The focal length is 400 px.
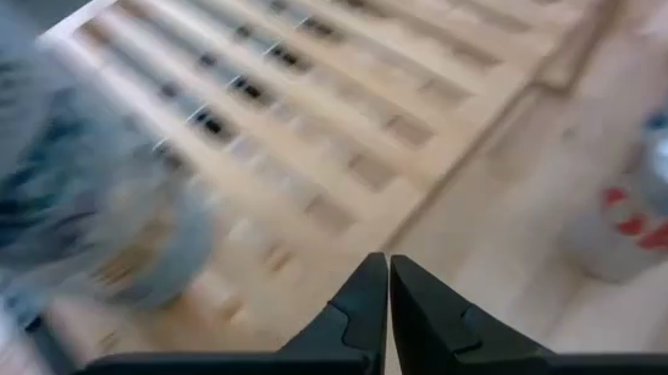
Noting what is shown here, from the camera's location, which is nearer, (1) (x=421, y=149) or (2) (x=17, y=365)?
(1) (x=421, y=149)

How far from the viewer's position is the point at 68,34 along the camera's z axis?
0.25 m

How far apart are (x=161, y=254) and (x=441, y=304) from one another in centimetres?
10.0

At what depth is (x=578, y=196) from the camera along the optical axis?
0.32 meters

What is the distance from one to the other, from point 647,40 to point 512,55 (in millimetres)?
311

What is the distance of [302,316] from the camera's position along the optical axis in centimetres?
14.8

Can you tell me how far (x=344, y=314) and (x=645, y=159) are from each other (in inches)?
8.72

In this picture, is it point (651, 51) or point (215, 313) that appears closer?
point (215, 313)

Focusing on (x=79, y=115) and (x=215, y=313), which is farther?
(x=215, y=313)

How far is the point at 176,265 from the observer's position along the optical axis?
14.3cm

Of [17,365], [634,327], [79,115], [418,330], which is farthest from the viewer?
[17,365]

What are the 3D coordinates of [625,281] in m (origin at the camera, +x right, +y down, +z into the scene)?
(0.219, 0.071, 0.283)

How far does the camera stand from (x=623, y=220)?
0.23 m

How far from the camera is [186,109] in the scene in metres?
0.21

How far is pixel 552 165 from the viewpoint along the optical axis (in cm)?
34.0

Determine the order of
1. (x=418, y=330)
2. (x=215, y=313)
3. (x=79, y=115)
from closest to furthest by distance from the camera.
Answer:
(x=418, y=330) → (x=79, y=115) → (x=215, y=313)

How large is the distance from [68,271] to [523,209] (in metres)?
0.32

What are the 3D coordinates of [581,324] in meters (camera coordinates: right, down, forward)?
(0.182, 0.100, 0.277)

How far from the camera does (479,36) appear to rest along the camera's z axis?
0.657ft

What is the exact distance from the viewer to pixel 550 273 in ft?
0.98

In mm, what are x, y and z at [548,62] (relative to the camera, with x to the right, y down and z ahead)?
(107, -62, 194)

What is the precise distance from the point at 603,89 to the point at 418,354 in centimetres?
40.1

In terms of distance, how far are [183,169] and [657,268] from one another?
1.111 ft
